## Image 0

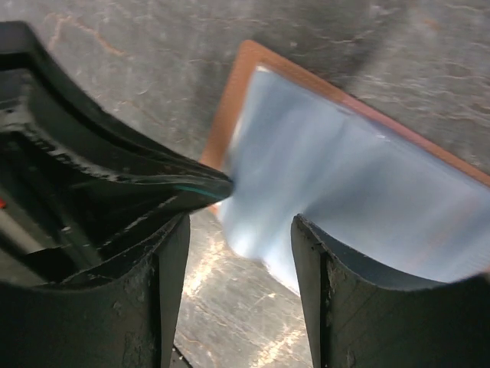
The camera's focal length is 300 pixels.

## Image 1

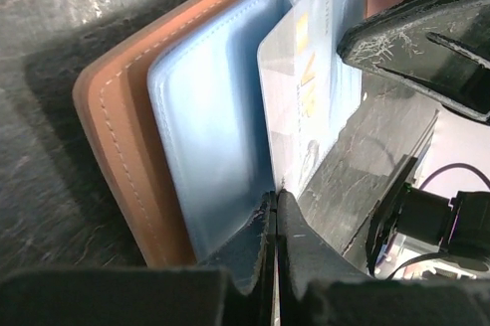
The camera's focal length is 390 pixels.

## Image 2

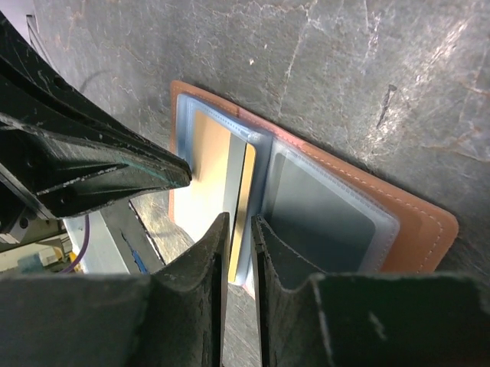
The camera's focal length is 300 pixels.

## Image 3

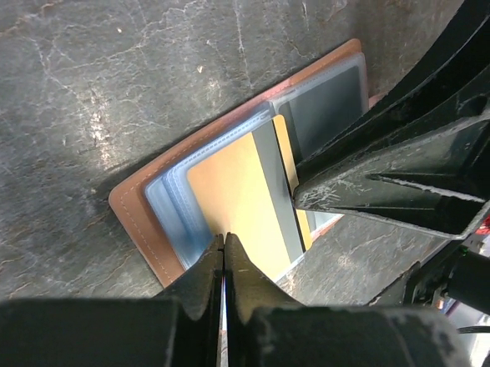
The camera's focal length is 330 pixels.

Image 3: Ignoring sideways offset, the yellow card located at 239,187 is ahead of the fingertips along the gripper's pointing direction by 19 mm.
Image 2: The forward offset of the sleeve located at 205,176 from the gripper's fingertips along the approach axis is 31 mm.
